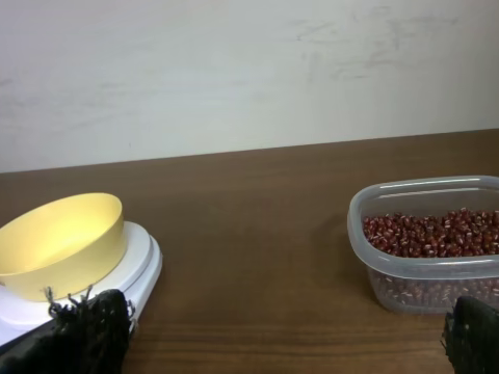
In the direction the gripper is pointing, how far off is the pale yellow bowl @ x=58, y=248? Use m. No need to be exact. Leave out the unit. 0.22
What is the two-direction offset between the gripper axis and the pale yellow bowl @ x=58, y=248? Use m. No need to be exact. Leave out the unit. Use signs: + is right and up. [-0.25, -0.14]
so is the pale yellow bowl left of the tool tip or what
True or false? true
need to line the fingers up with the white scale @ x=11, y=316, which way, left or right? left
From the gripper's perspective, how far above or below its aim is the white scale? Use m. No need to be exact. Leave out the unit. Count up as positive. -0.15
